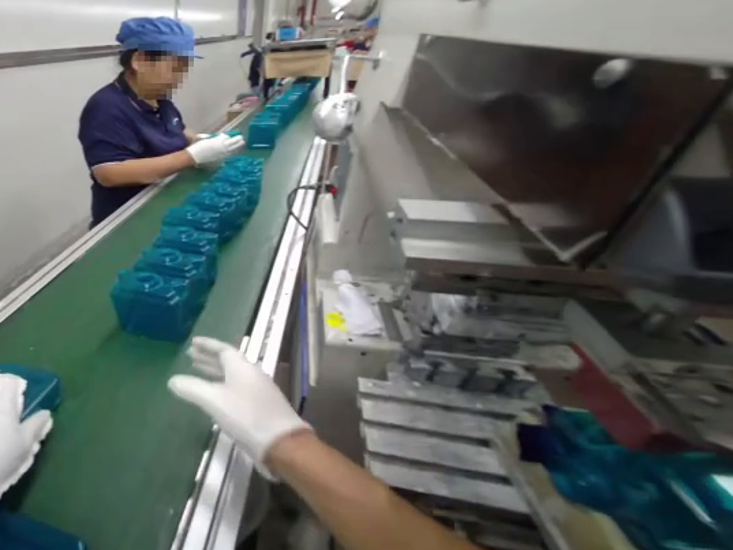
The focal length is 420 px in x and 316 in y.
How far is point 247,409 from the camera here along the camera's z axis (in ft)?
1.16

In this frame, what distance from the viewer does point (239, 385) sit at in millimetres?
377

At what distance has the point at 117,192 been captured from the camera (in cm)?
114.8

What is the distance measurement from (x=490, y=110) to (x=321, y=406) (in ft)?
1.71

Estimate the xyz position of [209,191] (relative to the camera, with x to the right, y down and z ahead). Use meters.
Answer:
(-0.290, -0.213, 0.792)

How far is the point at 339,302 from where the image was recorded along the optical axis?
2.062ft

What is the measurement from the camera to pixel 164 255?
55.6 cm

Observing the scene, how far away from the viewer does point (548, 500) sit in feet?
1.37

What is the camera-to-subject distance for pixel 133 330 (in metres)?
0.55

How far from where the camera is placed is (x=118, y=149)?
95.4 cm

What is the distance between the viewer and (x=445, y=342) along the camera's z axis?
60.2 centimetres

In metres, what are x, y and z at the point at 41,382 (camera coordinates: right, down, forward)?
(-0.348, 0.173, 0.410)

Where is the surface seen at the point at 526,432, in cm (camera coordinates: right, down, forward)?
(10.5, 15.6, 43.6)
